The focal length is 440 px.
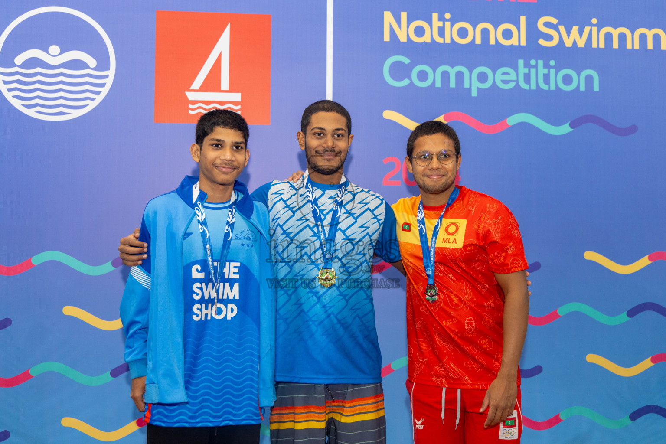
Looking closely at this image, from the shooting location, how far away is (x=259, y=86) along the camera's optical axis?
290 centimetres

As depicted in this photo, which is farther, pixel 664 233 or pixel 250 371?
pixel 664 233

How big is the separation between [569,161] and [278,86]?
6.76 feet

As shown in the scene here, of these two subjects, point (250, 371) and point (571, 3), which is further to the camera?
point (571, 3)

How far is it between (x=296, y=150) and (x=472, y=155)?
1.19 metres

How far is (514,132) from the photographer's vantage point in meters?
3.04

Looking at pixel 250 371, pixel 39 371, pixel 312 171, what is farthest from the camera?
pixel 39 371

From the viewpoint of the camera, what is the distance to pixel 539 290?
3.04m

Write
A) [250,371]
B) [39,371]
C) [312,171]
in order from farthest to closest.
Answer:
[39,371], [312,171], [250,371]

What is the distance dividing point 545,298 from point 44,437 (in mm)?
3369

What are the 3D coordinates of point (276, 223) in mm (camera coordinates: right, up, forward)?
(-258, -5, 2018)

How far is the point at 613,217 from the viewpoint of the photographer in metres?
3.10

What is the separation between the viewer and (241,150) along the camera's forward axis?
6.25 feet

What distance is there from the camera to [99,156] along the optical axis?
2.85m

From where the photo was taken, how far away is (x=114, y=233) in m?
2.86

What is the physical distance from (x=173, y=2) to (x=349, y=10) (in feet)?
3.75

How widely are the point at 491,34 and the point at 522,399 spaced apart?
2479mm

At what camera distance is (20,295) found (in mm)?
2783

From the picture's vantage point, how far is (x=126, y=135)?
9.38 ft

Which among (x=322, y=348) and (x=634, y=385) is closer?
(x=322, y=348)

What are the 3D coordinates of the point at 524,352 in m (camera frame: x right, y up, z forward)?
(1.30, -0.88, 3.00)

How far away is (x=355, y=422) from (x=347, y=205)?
96cm

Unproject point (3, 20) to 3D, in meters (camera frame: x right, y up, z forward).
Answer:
(-2.08, 1.27, 2.80)
